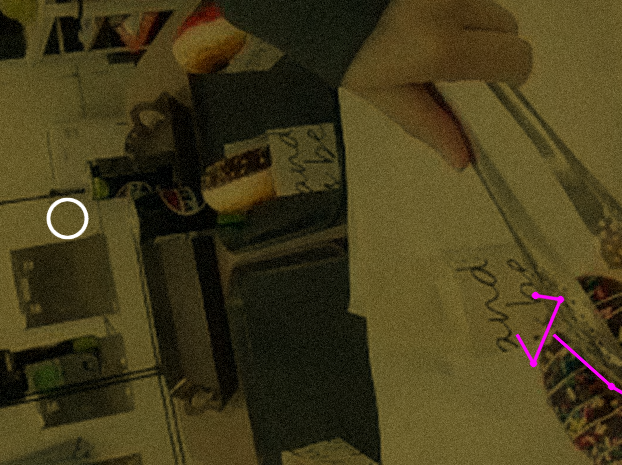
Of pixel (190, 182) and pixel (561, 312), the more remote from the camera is pixel (190, 182).
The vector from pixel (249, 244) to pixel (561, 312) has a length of 53.6 cm.
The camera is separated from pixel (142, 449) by 459.5 cm.
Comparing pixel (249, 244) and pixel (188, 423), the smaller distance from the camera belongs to pixel (249, 244).
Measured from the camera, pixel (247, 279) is 89.4 cm away.
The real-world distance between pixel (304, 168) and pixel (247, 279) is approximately 26.5 cm.
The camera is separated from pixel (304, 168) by 65.5 cm.
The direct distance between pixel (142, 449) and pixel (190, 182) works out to 386.3 cm.
